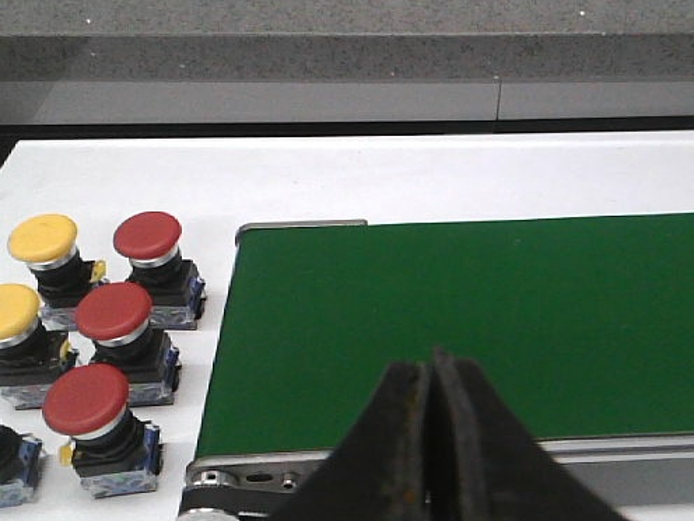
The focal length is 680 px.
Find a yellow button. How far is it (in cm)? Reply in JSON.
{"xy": [44, 237], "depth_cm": 40.4}
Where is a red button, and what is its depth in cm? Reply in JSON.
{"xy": [87, 397], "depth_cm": 32.8}
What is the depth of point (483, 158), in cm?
57.6
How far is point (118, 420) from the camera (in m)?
0.335
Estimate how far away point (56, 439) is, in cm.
39.5
